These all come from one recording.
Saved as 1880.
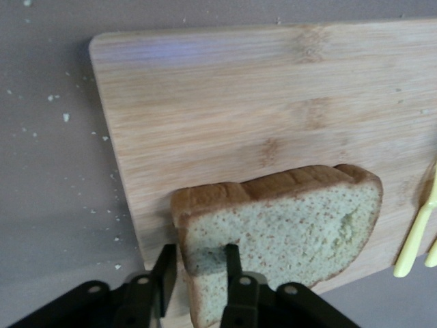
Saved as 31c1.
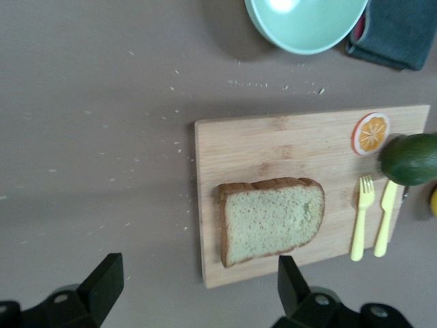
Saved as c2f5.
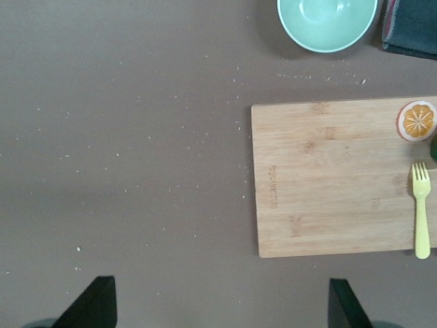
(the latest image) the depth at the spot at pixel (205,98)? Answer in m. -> 0.510 metres or so.
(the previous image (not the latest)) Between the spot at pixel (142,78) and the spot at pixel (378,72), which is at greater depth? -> The spot at pixel (378,72) is the more distant one.
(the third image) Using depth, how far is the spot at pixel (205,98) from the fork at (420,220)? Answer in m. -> 0.367 metres
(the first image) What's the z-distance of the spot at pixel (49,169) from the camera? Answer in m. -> Looks like 0.129 metres.
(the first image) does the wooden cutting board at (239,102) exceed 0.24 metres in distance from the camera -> no
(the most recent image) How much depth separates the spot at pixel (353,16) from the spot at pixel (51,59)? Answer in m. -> Estimated 0.075 metres.
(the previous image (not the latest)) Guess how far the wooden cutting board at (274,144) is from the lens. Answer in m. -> I'd estimate 0.314 metres.
